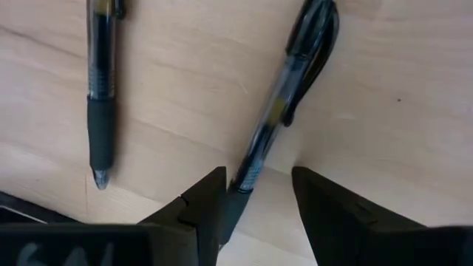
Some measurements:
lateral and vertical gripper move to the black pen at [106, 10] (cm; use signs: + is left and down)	(+6.1, -6.8)
